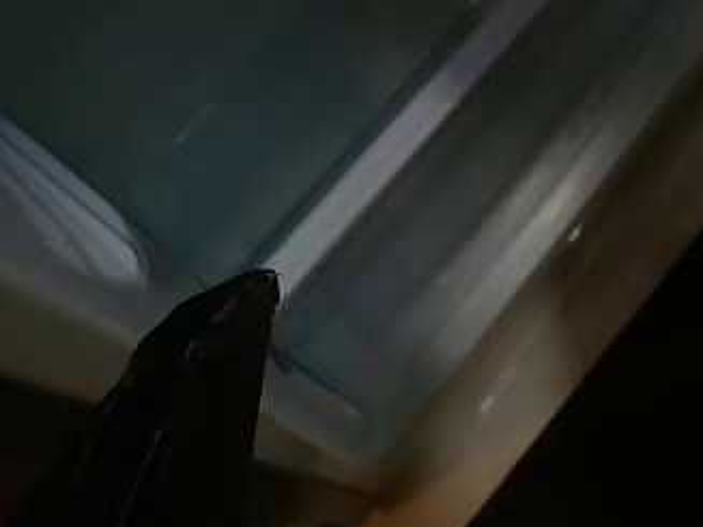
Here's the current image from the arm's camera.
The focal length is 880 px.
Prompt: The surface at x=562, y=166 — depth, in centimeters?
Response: 59.0cm

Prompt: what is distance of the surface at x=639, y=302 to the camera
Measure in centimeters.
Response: 68.3cm

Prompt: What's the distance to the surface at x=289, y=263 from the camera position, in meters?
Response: 0.313m

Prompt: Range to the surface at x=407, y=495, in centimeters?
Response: 68.2cm

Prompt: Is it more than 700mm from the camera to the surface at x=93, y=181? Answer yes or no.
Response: no

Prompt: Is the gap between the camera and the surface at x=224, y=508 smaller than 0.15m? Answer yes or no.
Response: yes

